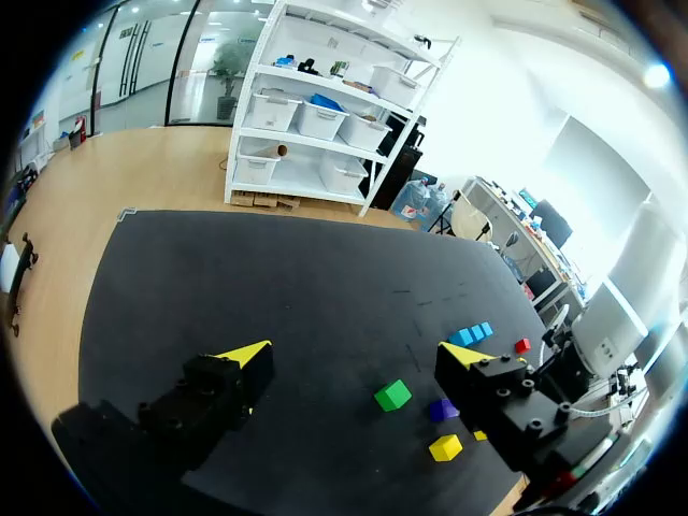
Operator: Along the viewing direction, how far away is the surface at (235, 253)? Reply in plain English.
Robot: Seen from the camera, the surface at (235, 253) lies at a depth of 32.0 centimeters.
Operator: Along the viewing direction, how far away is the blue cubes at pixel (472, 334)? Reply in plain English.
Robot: Seen from the camera, the blue cubes at pixel (472, 334) lies at a depth of 38.1 centimeters.
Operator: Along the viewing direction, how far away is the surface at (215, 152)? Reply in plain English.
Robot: Seen from the camera, the surface at (215, 152) lies at a depth of 170.9 centimeters.
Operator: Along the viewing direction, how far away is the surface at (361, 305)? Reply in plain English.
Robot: Seen from the camera, the surface at (361, 305) lies at a depth of 35.8 centimeters.
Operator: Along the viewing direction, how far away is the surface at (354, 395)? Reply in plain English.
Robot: Seen from the camera, the surface at (354, 395) lies at a depth of 25.4 centimeters.
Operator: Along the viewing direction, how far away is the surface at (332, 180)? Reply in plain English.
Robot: Seen from the camera, the surface at (332, 180) lies at a depth of 159.1 centimeters.
